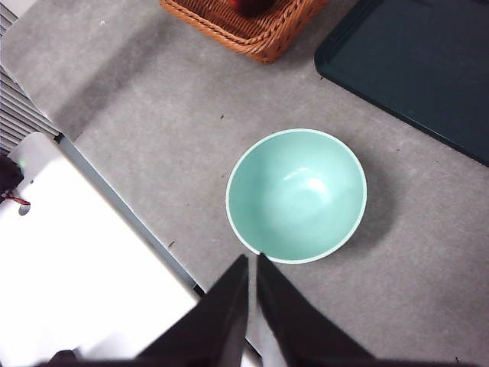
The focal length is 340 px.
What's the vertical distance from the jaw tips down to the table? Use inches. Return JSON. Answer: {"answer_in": 8.2}
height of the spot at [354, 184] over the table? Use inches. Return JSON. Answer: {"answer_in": 0.7}
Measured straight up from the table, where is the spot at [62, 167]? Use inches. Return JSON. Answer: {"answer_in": 0.0}
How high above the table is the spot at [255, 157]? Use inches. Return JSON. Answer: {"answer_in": 1.3}
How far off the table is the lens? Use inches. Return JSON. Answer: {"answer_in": 12.9}
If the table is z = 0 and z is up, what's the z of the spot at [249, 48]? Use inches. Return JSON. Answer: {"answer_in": 2.4}
